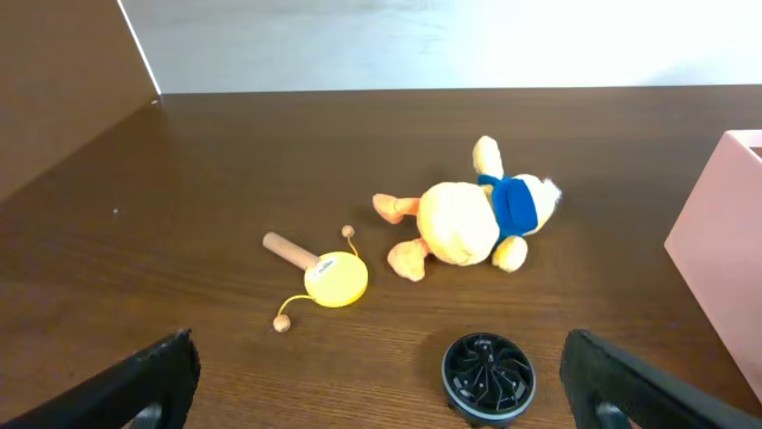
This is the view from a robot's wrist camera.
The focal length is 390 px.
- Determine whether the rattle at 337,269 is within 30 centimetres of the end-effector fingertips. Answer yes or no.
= Yes.
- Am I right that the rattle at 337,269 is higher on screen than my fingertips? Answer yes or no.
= Yes.
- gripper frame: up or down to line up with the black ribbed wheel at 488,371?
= Down.
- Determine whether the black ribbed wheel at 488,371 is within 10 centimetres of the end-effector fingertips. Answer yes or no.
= No.
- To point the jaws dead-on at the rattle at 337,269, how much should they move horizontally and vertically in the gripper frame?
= 3.6 centimetres left, 10.2 centimetres down.
